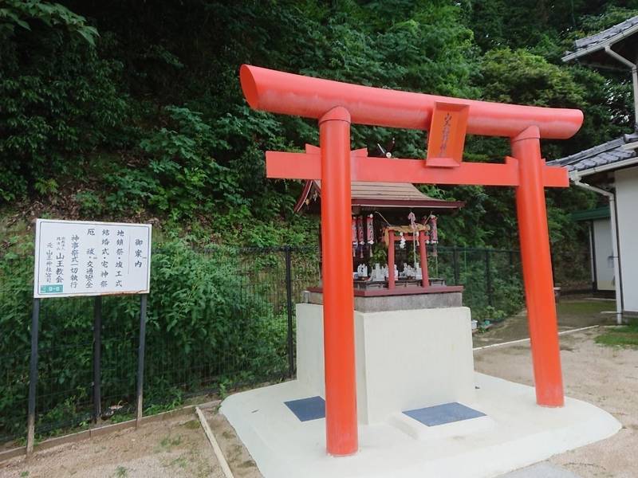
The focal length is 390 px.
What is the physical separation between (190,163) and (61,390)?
5111mm

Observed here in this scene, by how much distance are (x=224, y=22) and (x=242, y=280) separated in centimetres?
747

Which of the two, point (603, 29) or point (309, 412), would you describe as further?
point (603, 29)

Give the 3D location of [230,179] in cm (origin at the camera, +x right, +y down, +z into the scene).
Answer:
(-198, -133, 877)

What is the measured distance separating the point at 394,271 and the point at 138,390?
330 centimetres

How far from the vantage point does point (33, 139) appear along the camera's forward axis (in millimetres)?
6969

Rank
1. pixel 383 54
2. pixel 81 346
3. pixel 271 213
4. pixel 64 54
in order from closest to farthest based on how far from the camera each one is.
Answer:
pixel 81 346 → pixel 64 54 → pixel 271 213 → pixel 383 54

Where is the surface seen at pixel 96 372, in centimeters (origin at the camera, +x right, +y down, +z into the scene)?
(-254, 153, 448)

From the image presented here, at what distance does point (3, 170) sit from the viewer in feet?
23.2

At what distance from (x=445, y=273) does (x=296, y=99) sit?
743 cm

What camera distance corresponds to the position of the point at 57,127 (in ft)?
24.1

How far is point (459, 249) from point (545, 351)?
5.35m

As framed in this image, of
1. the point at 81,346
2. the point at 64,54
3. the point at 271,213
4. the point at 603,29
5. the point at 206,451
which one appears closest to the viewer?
the point at 206,451

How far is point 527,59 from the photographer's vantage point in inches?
611

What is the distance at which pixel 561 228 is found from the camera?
15.5 meters

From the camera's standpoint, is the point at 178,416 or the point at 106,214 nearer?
the point at 178,416

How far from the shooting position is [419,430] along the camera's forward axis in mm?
3590

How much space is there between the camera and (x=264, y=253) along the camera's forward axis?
8.34 metres

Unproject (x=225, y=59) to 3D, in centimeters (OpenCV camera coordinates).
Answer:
(-239, -459, 1002)

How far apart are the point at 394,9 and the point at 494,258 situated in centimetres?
903

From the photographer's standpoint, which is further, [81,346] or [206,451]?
[81,346]

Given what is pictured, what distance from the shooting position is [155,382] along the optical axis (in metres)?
5.07

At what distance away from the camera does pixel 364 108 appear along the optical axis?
3689 mm
